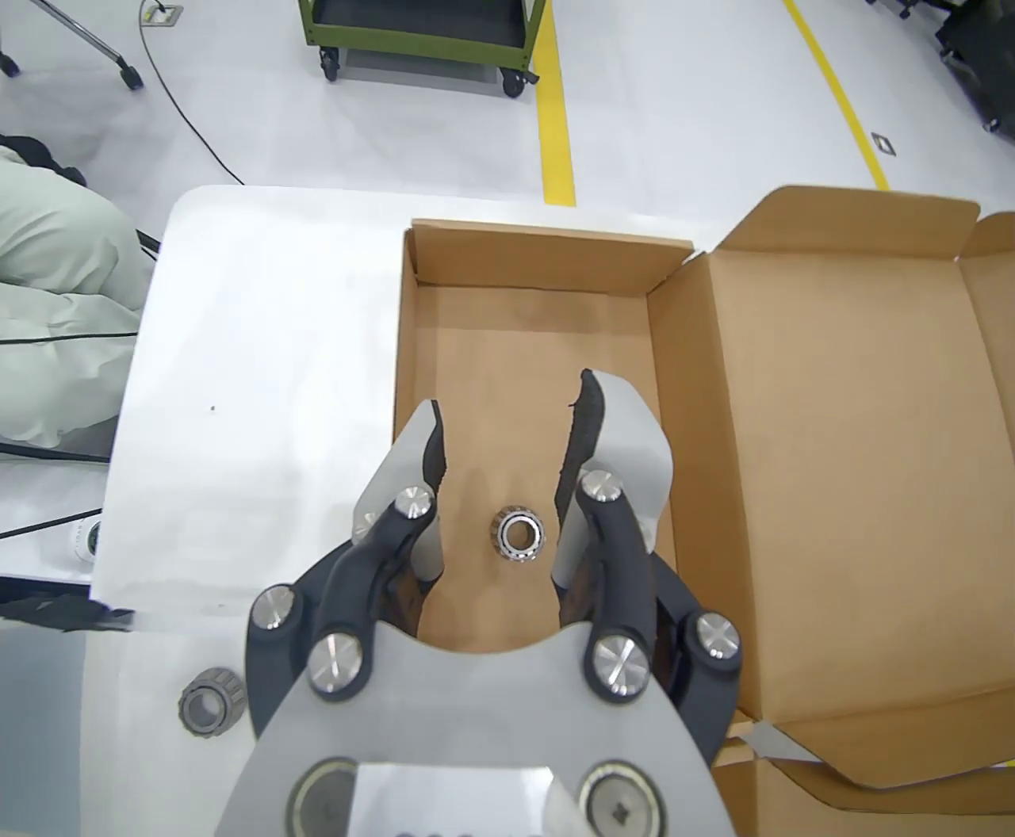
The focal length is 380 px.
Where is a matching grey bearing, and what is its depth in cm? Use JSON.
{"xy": [208, 703], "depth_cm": 21.8}
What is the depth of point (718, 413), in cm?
24.8
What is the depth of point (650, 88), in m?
1.271
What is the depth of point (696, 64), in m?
1.344
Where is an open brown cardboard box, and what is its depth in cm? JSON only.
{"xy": [545, 254], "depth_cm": 27.3}
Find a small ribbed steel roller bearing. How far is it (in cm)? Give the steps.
Location: (517, 535)
Edges: (513, 505), (524, 562)
Size in pixels = √((524 − 513)² + (562 − 505)²) = 58 px
True size ≈ 3.9 cm
Distance from the camera = focal length × true size / size in pixels = 380 × 3.9 / 58 = 25.6 cm
